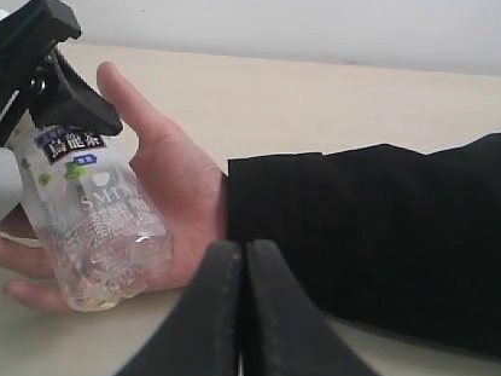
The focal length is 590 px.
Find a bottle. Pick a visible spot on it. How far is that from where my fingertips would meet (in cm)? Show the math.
Where the fingertips would meet: pixel (247, 286), depth: about 12.0 cm
Bottle: pixel (97, 215), depth: about 25.5 cm
Ahead = object depth - fingertip depth = 25.5 - 12.0 = 13.5 cm
Right of the fingertips: about -6.2 cm
Down from the fingertips: about 0.8 cm
Straight-line distance = sqrt(ahead^2 + right^2 + down^2) = sqrt(13.5^2 + (-6.2)^2 + 0.8^2) = 14.9 cm
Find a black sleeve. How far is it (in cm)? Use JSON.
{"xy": [436, 227], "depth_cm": 32.0}
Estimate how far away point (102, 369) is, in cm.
32.9
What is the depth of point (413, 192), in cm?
32.7
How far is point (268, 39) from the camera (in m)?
0.696
